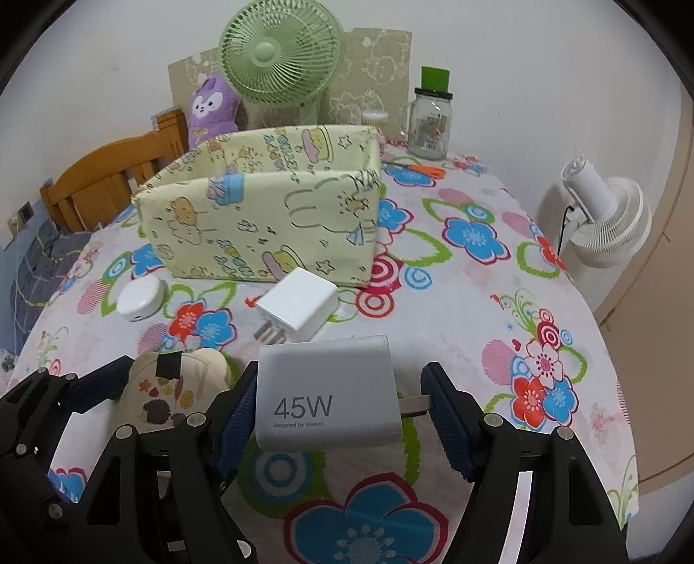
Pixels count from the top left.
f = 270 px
Relative to the camera, the point at (178, 322) sits at a depth of 191 millimetres.
The camera sees the point at (199, 377) at a depth of 123 millimetres.
Measured point to point, the point at (199, 377) and the point at (384, 455) are 110 millimetres apart.
The distance from the point at (305, 522) to the point at (444, 197) is 375 millimetres.
